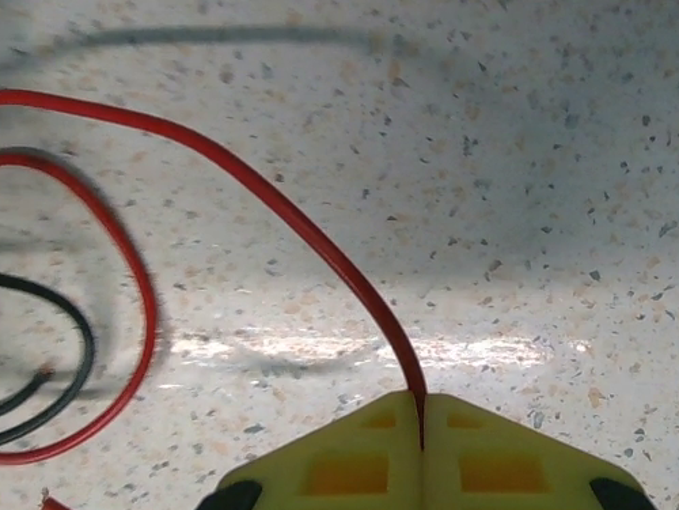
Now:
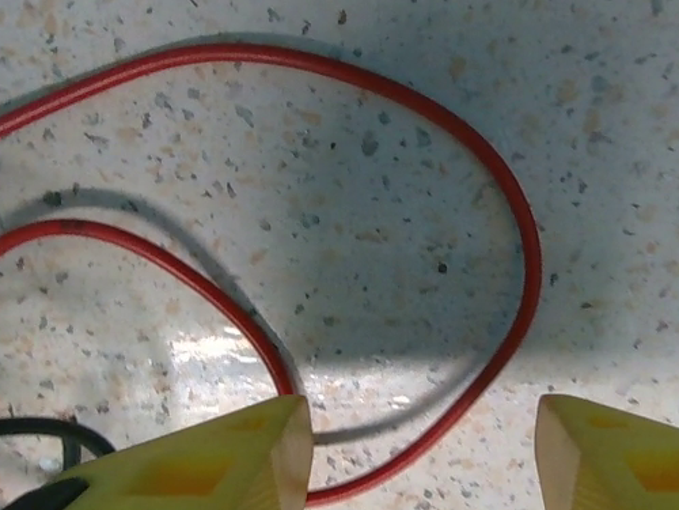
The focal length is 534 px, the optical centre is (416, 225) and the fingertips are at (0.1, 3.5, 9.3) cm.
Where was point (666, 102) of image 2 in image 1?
[451, 58]
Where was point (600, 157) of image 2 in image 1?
[401, 98]
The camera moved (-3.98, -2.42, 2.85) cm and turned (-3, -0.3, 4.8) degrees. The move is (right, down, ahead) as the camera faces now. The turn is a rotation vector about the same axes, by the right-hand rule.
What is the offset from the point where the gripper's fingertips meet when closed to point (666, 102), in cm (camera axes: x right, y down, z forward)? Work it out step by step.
In image 1: (451, 58)
Lens distortion: small
With the camera's turn undone = (451, 58) rotated by (3, 0.3, -4.8) degrees = (439, 24)
Shift in x = 439 - 666 = -227 px
Pixels from centre = 439 - 416 = 23 px
Depth = (focal length · move right - pixels from centre · move ahead) / shift = (534 · (-3.98) - 23 · 2.85) / (-227) = (-2125.32 - 65.55) / (-227) = -2190.87 / (-227) = 9.7 cm
Right of the camera = (x - centre x) · depth / focal length = (666 - 416) · 9.7 / 534 = 4.5 cm
Down from the camera = (y - centre y) · depth / focal length = (102 - 225) · 9.7 / 534 = -2.2 cm
Offset = (right, down, depth) - fingertips = (4.5, -2.2, 9.7) - (0.1, 3.5, 9.3) = (4.4, -5.7, 0.4) cm
Would closing now pinch that exact spot? no
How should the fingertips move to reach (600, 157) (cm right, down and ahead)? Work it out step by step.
In image 1: (401, 98)
Lens distortion: small
With the camera's turn undone = (401, 98) rotated by (3, 0.3, -4.8) degrees = (392, 70)
Shift in x = 392 - 600 = -208 px
Pixels from centre = 392 - 416 = -24 px
Depth = (focal length · move right - pixels from centre · move ahead) / shift = (534 · (-3.98) - (-24) · 2.85) / (-208) = (-2125.32 - (-68.4)) / (-208) = -2056.92 / (-208) = 9.9 cm
Right of the camera = (x - centre x) · depth / focal length = (600 - 416) · 9.9 / 534 = 3.4 cm
Down from the camera = (y - centre y) · depth / focal length = (157 - 225) · 9.9 / 534 = -1.3 cm
Offset = (right, down, depth) - fingertips = (3.4, -1.3, 9.9) - (0.1, 3.5, 9.3) = (3.3, -4.8, 0.6) cm
Would closing now pinch that exact spot? no
